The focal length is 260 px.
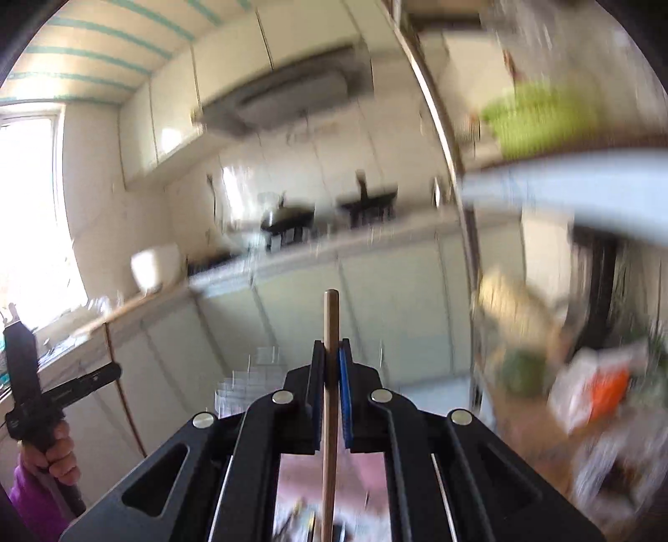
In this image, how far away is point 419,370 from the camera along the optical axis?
108.8cm

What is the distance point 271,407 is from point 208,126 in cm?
146.3

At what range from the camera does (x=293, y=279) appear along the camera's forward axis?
3.477ft

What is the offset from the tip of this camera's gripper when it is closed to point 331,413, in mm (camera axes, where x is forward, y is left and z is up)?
(-25, 2, -21)

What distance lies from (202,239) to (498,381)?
6.253 ft

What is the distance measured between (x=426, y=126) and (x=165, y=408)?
1972 mm

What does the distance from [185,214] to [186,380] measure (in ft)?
4.158

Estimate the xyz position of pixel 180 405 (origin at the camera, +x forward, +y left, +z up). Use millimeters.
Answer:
(924, 689, -552)

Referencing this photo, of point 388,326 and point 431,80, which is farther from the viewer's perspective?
point 388,326

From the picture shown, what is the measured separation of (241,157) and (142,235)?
881 mm

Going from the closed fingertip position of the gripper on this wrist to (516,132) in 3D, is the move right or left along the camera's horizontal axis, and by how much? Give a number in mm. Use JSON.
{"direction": "right", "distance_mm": 231}

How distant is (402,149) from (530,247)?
0.904 m

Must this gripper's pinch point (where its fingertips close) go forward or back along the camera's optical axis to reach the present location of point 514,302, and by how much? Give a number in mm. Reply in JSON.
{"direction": "forward", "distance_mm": 256}

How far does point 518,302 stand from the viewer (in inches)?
14.95

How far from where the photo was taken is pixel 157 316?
3.080ft

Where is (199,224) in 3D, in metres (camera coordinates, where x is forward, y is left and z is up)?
(1.680, 0.976, 0.436)

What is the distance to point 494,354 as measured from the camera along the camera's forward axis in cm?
44.0

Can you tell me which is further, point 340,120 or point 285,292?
point 340,120

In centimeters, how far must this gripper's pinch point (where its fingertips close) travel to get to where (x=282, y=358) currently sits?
114.5

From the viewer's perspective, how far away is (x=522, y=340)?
36.8 cm

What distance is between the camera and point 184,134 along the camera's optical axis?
1.092m

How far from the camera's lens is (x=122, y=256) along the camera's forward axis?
1231mm

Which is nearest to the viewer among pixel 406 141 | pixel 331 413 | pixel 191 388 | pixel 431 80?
pixel 331 413

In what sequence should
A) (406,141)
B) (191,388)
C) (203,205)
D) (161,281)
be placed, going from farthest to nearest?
1. (203,205)
2. (406,141)
3. (161,281)
4. (191,388)

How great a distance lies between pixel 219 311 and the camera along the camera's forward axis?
118.7 centimetres

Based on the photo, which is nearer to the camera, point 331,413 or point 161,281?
point 331,413

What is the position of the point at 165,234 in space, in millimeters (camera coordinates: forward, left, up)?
(1647, 1279, 381)
